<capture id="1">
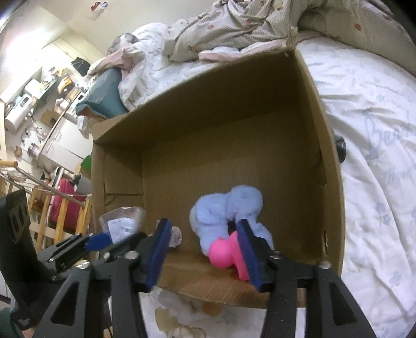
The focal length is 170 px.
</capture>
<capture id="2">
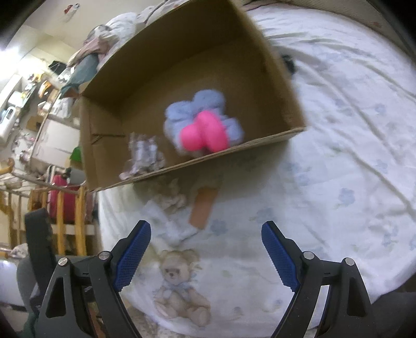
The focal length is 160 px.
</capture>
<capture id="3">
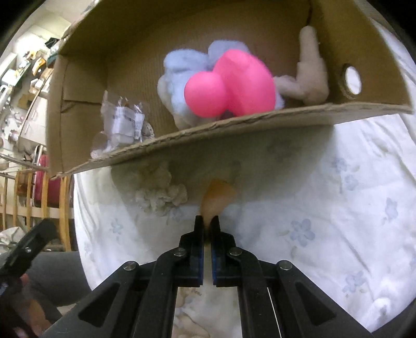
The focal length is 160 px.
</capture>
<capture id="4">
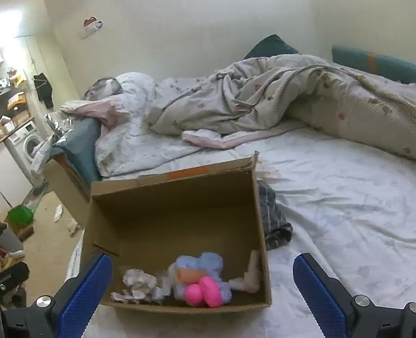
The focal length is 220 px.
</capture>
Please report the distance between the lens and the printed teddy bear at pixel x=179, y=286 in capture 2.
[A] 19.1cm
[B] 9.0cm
A
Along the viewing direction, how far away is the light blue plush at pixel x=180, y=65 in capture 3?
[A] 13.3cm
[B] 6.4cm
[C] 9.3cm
C
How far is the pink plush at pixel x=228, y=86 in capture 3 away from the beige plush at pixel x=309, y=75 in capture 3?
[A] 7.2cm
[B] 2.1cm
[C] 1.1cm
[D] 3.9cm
A
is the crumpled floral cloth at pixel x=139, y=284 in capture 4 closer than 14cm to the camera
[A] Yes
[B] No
B
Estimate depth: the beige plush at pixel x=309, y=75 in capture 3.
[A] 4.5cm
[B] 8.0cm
B
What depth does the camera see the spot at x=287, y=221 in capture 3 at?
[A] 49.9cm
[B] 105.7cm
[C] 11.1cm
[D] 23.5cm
C
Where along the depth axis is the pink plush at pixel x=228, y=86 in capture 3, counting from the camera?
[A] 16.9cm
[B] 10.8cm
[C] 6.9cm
C
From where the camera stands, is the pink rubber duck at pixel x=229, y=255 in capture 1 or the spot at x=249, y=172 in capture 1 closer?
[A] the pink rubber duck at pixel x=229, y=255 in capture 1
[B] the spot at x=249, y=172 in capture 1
A
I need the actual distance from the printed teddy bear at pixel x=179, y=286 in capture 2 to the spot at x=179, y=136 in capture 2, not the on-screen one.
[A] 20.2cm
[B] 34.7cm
A
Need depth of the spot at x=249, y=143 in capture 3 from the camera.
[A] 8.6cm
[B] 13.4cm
B
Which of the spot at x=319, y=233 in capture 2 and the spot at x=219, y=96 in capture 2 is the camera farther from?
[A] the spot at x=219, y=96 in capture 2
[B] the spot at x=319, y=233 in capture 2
A
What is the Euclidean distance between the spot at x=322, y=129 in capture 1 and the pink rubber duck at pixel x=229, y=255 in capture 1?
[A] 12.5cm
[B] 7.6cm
A
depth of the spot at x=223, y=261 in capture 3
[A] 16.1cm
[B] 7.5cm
B
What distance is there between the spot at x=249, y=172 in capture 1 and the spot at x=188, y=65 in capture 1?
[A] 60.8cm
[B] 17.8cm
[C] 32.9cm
A
